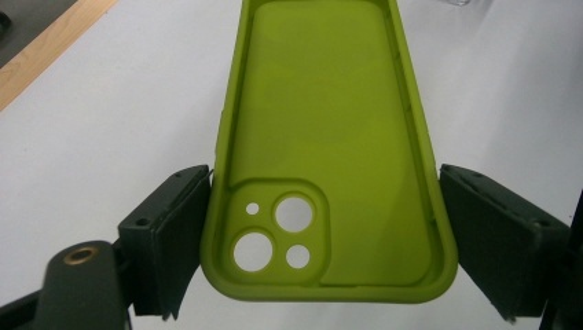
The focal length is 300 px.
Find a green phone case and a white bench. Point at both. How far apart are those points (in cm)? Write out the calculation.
Green phone case: pixel (330, 138), depth ≈ 10.3 cm
White bench: pixel (124, 103), depth ≈ 30.3 cm
Offset in the image plane ≈ 19.2 cm
Depth offset = 30.3 - 10.3 = 20.0 cm
Distance = √(offset in the image plane² + depth offset²) = √(19.2² + 20.0²) = 27.7 cm
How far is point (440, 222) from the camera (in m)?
0.083
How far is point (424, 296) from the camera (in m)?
0.075
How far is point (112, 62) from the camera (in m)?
0.329
